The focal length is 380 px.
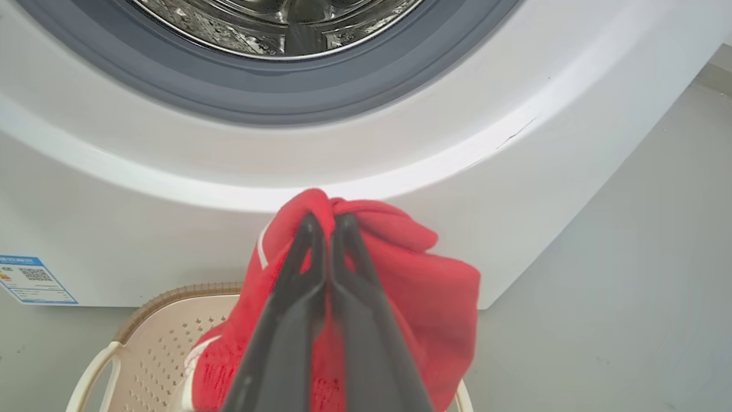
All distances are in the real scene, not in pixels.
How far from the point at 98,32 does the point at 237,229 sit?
0.187m

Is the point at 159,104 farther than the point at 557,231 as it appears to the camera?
No

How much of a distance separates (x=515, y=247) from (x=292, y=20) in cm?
47.2

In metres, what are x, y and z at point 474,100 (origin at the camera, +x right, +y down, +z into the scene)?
(0.081, -0.079, 0.289)

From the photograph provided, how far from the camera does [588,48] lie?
0.258 metres

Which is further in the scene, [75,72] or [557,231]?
[557,231]

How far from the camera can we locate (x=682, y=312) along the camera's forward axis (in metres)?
0.617

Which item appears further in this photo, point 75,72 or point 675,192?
point 675,192

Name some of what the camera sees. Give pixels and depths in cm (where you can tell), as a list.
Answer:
- white washing machine (75, 187): 28.8 cm
- cream basket (98, 389)
- blue label (24, 278): 38.1 cm

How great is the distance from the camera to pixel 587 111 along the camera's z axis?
0.281 metres

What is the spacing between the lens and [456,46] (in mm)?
250

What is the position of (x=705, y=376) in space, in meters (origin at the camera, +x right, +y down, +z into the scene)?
(0.478, 0.241, 0.548)

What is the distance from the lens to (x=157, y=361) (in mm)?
369

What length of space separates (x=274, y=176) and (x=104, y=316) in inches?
12.96

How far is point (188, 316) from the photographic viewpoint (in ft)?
1.207

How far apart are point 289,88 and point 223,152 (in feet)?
0.254

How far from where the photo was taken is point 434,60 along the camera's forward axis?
0.257 meters

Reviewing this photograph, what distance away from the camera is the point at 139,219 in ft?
1.065
